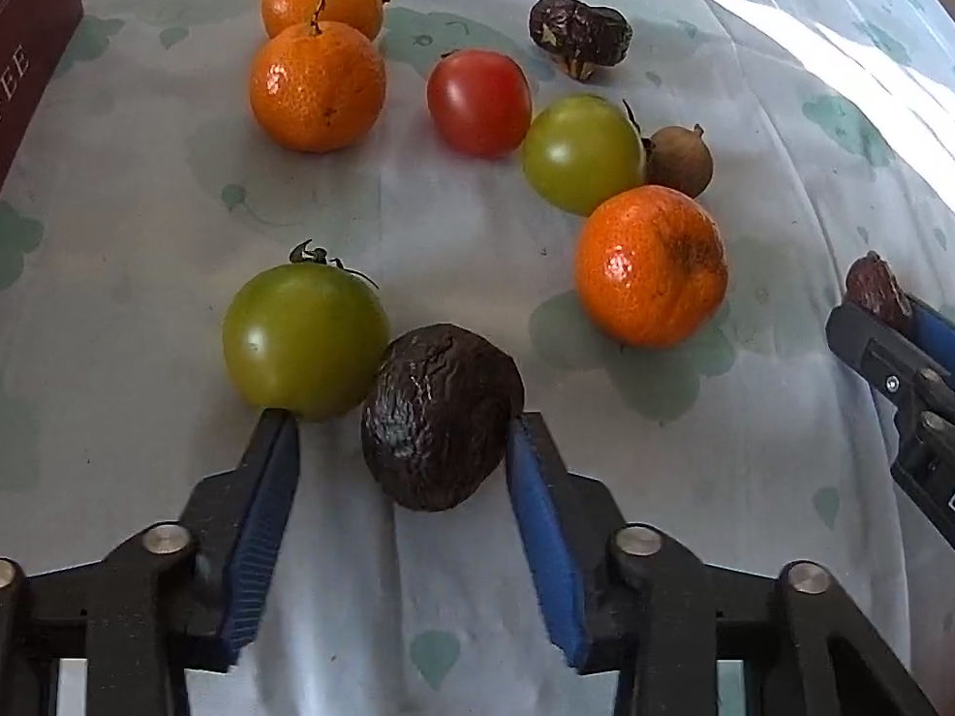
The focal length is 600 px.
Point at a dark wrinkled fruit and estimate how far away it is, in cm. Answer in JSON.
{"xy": [443, 403], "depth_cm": 10.9}
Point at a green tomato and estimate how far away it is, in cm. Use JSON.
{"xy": [582, 154], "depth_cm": 15.5}
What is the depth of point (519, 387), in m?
0.120
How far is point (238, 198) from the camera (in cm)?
16.7
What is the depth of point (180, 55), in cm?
19.4
